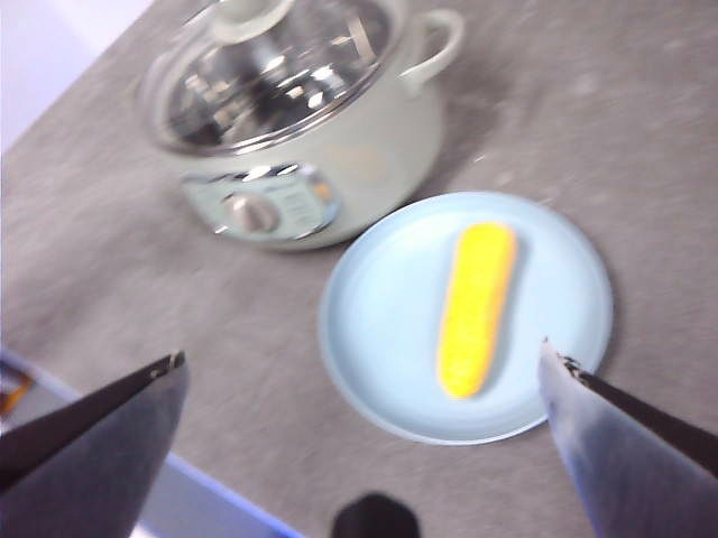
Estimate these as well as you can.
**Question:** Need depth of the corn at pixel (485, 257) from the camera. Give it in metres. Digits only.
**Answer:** 0.351

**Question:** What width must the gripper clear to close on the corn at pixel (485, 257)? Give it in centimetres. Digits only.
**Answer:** 3.8

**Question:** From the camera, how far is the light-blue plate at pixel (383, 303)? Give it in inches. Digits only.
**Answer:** 15.7

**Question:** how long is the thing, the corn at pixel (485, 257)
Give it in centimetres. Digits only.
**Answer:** 12.7

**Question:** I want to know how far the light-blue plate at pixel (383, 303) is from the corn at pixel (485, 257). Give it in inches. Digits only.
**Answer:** 3.6

